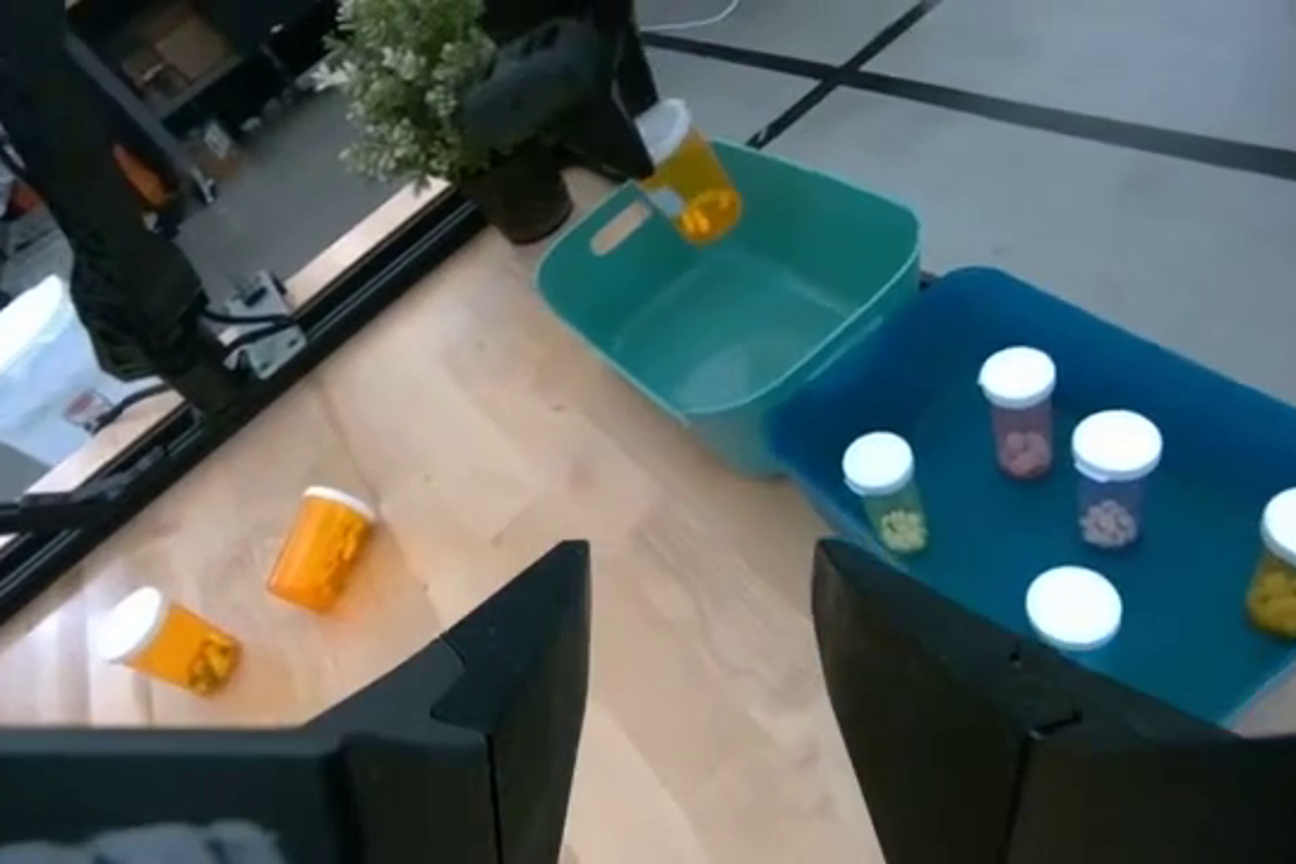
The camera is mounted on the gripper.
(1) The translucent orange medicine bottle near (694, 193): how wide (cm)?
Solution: 4.1 cm.
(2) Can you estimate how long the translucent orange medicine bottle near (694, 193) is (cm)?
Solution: 7.7 cm.
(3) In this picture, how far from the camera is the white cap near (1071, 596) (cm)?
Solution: 24.2 cm.
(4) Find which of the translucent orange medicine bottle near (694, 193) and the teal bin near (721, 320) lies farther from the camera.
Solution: The teal bin.
